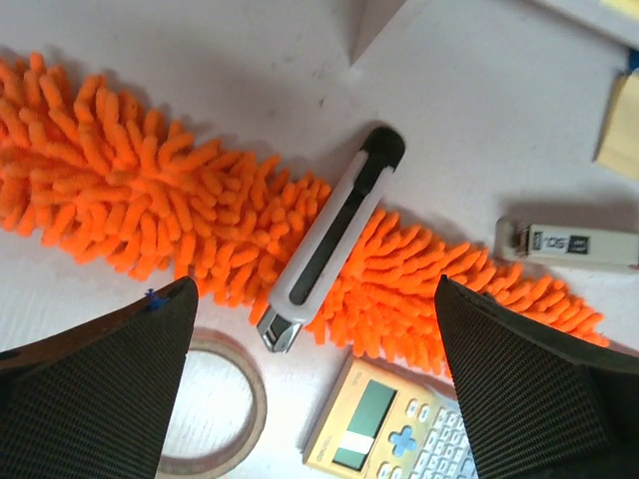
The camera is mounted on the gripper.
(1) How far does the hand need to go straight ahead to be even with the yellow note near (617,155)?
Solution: 0.180 m.
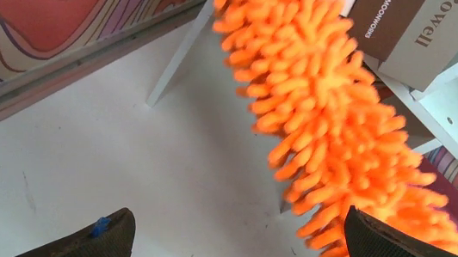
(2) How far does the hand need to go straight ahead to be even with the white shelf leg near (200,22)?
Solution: 0.240 m.
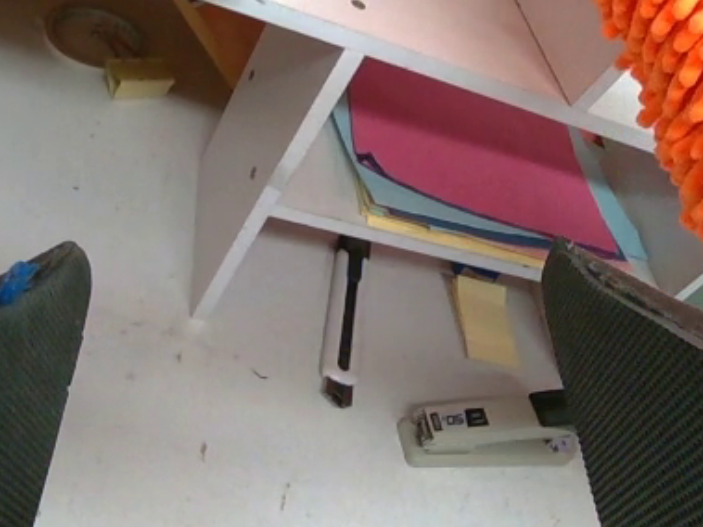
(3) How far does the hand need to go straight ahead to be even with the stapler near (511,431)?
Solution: 0.095 m.
